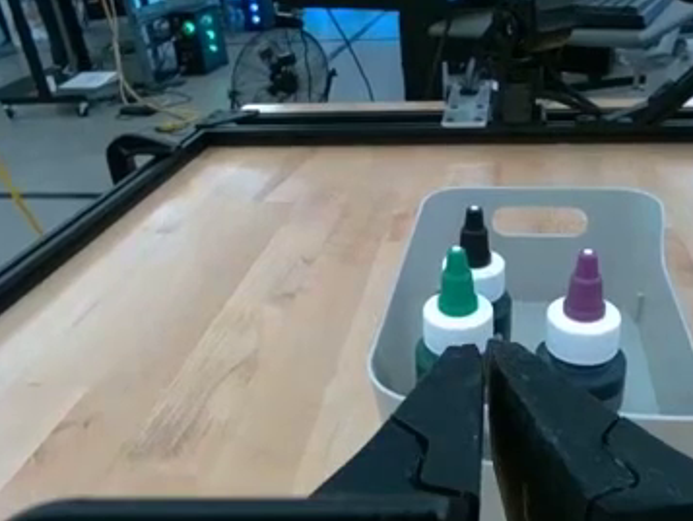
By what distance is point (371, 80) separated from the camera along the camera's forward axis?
3252 mm

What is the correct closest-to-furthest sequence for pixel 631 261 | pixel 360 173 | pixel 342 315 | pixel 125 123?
pixel 631 261, pixel 342 315, pixel 360 173, pixel 125 123

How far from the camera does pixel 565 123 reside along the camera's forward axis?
0.674 metres

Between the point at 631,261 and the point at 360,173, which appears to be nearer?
the point at 631,261

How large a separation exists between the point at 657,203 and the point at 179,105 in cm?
356.8

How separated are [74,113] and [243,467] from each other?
160.65 inches

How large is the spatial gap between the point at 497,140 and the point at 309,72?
2.786 m

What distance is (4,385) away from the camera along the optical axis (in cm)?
40.0

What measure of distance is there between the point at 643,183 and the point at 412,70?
0.622m

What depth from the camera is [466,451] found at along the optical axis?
0.067 m

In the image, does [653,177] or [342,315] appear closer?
[342,315]

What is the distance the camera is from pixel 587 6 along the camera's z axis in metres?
0.915

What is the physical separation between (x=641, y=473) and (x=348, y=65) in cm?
357.5

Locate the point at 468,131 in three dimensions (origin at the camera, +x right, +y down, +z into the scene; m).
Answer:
(0.138, -0.145, 0.691)

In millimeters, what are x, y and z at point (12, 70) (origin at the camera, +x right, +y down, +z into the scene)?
(-2408, -1381, 4823)

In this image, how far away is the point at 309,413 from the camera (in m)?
0.349

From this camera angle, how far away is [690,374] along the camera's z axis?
0.264 meters

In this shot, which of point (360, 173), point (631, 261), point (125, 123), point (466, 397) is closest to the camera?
point (466, 397)

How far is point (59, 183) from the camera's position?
2956 millimetres

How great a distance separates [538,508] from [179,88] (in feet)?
13.750

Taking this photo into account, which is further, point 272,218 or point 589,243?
point 272,218

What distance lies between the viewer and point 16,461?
0.343m

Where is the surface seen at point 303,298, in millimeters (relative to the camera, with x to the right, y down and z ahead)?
(-29, 27, 452)
